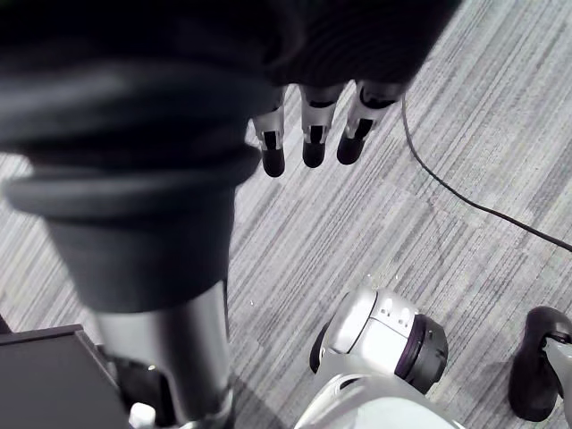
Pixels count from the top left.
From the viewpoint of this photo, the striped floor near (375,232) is 22.7 in away.
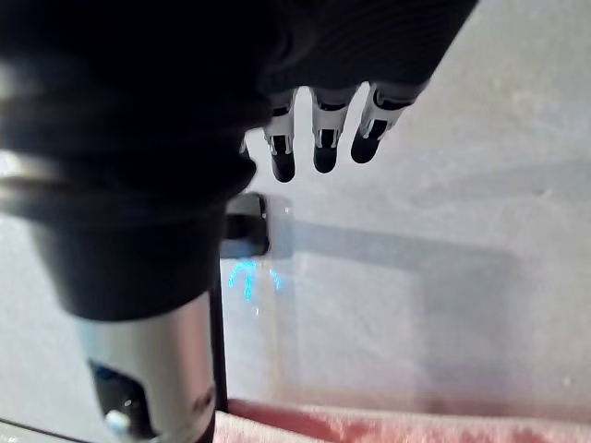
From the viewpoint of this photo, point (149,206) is 1.9 in away.
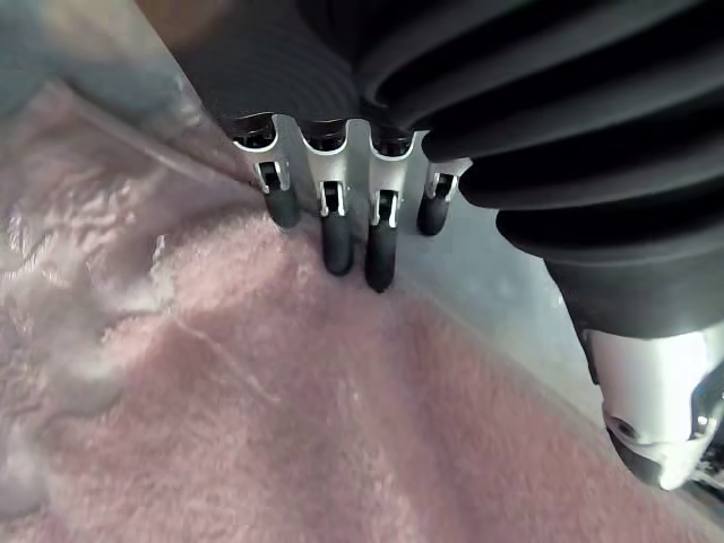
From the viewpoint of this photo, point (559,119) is 2.0 in away.
